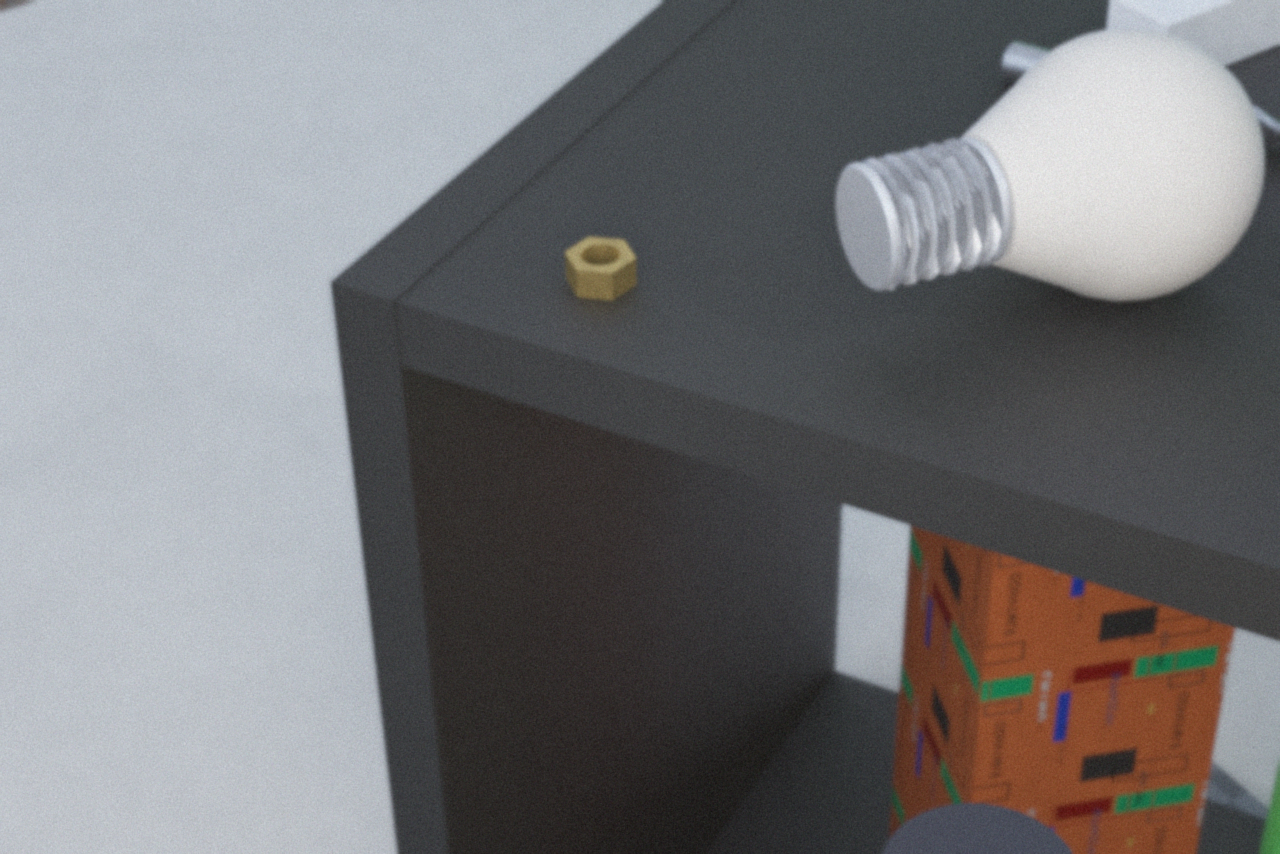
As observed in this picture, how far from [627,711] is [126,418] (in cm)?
39.2

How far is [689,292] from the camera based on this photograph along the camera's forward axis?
1.569 feet

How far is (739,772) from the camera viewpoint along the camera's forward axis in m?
0.754

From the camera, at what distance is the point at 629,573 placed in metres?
0.627

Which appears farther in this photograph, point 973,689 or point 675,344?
point 973,689

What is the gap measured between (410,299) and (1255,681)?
458 mm

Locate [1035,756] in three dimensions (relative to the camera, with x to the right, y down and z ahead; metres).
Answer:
(0.108, 0.090, 0.637)

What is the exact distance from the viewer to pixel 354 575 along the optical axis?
888 millimetres

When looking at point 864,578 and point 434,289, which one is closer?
point 434,289

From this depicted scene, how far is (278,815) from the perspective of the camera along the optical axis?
0.787m

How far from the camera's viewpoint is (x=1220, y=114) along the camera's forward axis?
44.1 centimetres

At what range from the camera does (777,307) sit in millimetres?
473

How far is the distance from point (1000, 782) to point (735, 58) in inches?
8.55

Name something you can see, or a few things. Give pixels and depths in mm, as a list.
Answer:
- bulb (1073, 177): 439 mm

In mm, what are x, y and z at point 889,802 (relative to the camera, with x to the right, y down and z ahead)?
(82, 123, 764)

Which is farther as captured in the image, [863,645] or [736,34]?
[863,645]

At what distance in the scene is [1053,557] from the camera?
428 millimetres

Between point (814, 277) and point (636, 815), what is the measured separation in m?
0.250
